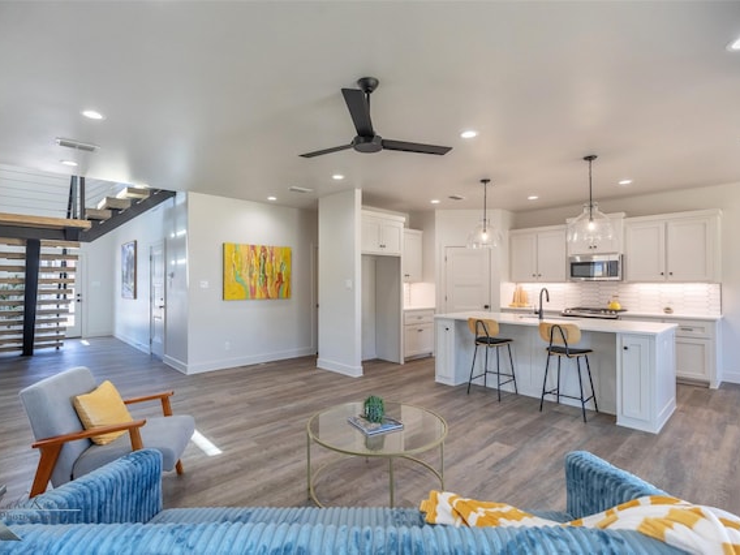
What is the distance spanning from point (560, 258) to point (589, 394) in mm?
2885

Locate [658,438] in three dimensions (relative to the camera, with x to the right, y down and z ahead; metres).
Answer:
(2.47, 1.38, 3.46)

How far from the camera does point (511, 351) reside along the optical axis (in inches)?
190

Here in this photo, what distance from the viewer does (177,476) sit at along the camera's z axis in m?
2.74

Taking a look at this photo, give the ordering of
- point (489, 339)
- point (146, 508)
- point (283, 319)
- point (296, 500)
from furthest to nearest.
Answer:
point (283, 319) > point (489, 339) > point (296, 500) > point (146, 508)

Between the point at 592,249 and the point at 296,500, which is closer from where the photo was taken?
the point at 296,500

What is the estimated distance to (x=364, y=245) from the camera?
5961mm

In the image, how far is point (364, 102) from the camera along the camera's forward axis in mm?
2539

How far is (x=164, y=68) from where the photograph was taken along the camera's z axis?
2461 millimetres

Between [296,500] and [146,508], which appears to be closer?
[146,508]

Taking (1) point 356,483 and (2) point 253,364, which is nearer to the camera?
(1) point 356,483

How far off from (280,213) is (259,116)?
3.65 meters

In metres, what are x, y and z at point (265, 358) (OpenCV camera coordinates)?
(-1.74, 1.35, 6.51)

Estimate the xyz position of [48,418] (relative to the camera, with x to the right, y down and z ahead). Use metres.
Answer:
(-1.69, 0.74, 2.04)

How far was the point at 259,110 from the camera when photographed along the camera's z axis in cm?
306

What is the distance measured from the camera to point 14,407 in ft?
14.0

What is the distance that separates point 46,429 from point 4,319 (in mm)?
6794

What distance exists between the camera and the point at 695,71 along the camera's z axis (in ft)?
8.34

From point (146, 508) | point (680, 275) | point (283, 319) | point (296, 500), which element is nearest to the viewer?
point (146, 508)

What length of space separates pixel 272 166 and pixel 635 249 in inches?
206

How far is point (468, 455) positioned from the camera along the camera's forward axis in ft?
10.1

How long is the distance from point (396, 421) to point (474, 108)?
2391 millimetres

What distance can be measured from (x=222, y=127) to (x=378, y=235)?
319cm
